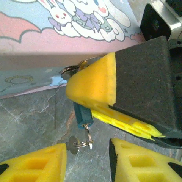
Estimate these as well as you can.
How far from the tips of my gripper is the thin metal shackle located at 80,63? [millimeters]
53 millimetres
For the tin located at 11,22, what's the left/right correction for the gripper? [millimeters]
Left: 33 millimetres
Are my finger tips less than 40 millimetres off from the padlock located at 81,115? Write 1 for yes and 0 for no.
1
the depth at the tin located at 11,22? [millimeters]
64 millimetres
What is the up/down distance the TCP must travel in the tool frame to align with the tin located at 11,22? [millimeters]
Up: 71 millimetres
